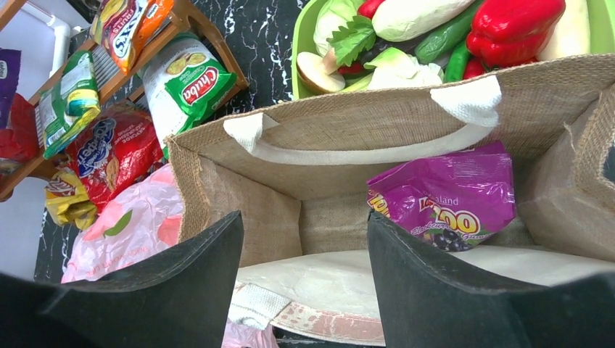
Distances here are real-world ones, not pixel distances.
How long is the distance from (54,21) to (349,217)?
1.008 m

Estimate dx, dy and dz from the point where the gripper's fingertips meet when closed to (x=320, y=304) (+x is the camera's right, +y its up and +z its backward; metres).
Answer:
(0.011, -0.076, -0.085)

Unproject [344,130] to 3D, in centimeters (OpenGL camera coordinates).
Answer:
(3.2, 4.1, -27.6)

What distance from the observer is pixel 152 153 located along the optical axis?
0.569m

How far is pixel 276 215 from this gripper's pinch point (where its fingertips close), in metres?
0.247

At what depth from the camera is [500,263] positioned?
263mm

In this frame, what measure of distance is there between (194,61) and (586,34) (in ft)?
1.659

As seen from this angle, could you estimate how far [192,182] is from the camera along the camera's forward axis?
0.937ft

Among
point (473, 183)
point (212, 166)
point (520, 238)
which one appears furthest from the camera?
point (520, 238)

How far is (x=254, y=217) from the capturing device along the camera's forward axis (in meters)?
0.349

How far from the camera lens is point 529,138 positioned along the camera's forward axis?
0.247 meters

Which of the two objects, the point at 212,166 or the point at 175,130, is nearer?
the point at 212,166

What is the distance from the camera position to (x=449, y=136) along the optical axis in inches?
10.22

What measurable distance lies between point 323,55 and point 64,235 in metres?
0.715

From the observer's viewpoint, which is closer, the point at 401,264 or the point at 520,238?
the point at 401,264

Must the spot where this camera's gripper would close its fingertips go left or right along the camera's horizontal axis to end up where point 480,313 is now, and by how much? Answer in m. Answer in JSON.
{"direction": "right", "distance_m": 0.031}

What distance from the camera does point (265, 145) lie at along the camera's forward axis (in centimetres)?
28.3

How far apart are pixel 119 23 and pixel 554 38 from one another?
572 mm

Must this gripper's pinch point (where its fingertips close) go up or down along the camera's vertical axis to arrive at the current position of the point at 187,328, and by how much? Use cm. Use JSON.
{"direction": "down", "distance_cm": 2.0}

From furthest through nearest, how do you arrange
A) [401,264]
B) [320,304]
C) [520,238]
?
[520,238] > [320,304] > [401,264]

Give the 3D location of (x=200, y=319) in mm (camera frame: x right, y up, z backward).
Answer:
(-31, -41, -91)

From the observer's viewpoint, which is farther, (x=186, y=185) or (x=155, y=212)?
(x=155, y=212)

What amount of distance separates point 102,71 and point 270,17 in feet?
1.029

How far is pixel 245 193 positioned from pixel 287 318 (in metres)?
0.160

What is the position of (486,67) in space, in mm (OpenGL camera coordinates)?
(204, 125, -355)

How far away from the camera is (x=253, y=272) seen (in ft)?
0.906

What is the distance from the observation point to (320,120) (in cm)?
26.4
